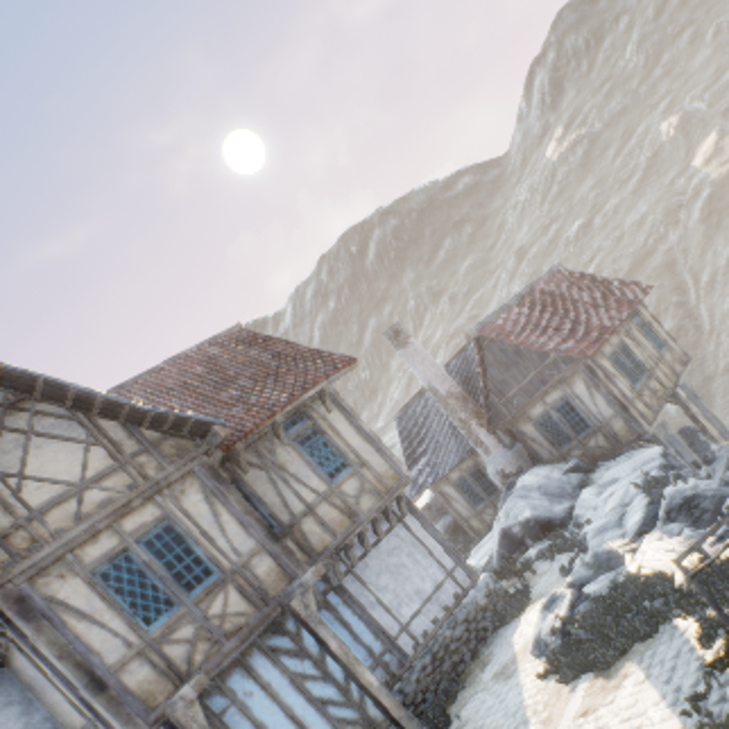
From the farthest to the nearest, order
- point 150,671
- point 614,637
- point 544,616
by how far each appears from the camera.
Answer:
point 544,616 > point 150,671 > point 614,637

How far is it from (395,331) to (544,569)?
10632 mm

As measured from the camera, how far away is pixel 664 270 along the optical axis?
57.4m

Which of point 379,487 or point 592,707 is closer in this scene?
point 592,707

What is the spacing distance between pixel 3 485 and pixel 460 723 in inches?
349

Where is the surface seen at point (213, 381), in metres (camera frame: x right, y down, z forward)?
(-3.38, 0.54, 17.51)

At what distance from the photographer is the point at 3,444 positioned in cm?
1231

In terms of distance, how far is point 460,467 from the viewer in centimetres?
2695

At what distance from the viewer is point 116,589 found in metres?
11.7

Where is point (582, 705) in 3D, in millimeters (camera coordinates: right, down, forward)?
(3212, 5012, 9732)

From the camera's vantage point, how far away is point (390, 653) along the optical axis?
1501 cm

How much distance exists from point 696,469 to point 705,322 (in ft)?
122

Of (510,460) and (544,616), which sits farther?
(510,460)

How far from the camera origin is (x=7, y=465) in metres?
12.1

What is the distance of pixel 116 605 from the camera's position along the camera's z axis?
11.5 metres

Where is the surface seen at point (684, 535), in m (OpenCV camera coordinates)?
(5.53, 2.95, 11.59)

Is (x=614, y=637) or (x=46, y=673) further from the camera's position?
(x=46, y=673)

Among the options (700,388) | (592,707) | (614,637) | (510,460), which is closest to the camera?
(592,707)

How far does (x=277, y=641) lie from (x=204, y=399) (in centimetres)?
618

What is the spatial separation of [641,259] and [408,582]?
173ft

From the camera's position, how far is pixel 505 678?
513 inches

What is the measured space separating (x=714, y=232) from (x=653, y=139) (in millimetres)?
28248

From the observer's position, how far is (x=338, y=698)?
12369mm
